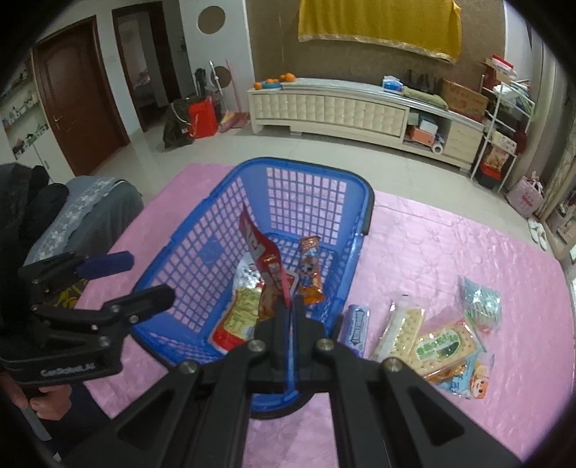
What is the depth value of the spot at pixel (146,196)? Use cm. 122.4 centimetres
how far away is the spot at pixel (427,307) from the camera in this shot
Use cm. 26.8 centimetres
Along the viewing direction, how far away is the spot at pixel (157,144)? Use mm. 1764 millimetres
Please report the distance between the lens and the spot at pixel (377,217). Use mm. 380 millimetres
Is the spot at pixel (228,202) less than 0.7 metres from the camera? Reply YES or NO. YES
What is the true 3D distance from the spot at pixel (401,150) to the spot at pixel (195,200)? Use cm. 148.8 centimetres
